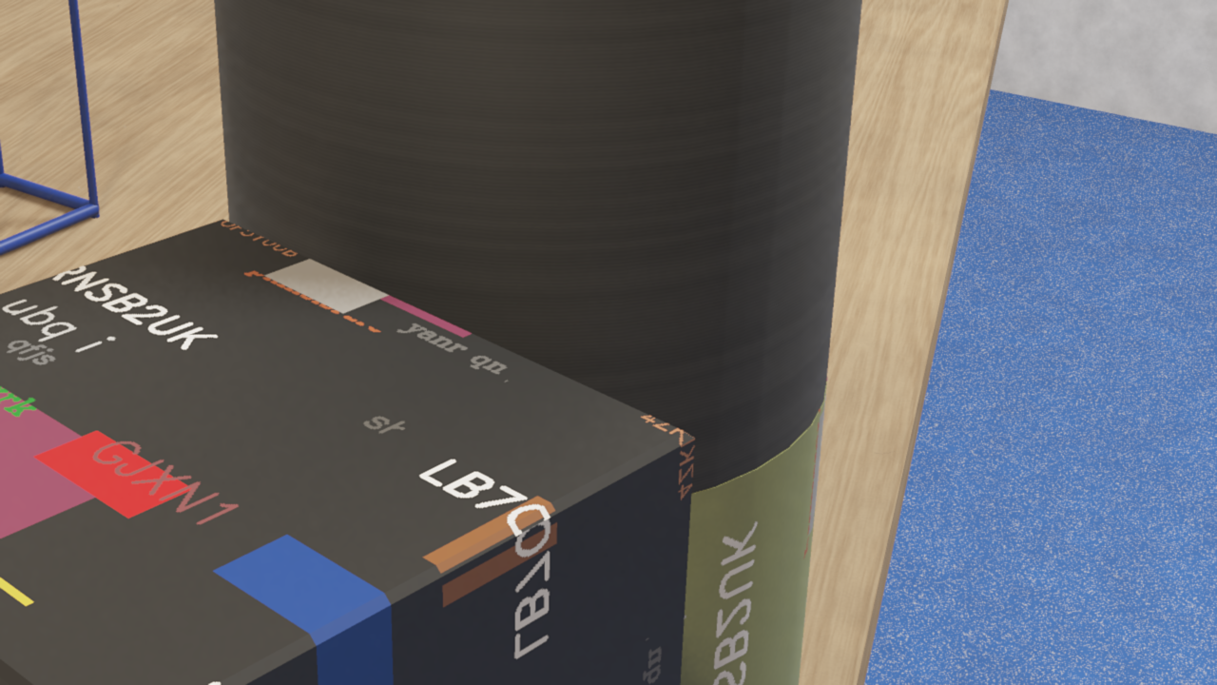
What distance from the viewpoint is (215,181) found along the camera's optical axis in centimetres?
74.7

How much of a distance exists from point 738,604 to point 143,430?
0.356ft

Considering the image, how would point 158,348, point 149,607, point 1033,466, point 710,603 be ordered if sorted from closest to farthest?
point 149,607 → point 158,348 → point 710,603 → point 1033,466

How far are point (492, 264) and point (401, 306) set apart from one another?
24 mm

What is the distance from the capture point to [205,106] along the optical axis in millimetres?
825

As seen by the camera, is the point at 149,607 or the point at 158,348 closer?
the point at 149,607

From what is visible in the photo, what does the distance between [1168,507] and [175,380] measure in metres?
2.051

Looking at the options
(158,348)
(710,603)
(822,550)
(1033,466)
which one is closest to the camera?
(158,348)

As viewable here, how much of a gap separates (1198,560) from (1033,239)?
86.9 centimetres

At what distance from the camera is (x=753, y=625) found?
0.875 feet

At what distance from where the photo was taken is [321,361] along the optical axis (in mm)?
192

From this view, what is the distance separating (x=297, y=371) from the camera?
18.9cm

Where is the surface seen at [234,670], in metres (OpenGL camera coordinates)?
(-0.029, -0.026, -0.145)

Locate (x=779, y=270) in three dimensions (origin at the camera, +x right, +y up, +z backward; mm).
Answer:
(22, 9, -241)

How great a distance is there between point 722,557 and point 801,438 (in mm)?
21

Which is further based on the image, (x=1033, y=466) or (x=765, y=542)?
(x=1033, y=466)

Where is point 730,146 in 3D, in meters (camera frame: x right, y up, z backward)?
(0.015, 0.024, -0.226)

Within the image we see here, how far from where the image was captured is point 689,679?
0.857 ft

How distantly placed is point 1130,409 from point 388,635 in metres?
2.265

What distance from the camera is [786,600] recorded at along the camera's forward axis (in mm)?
274

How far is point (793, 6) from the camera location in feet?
0.734

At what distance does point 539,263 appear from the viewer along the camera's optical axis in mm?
225
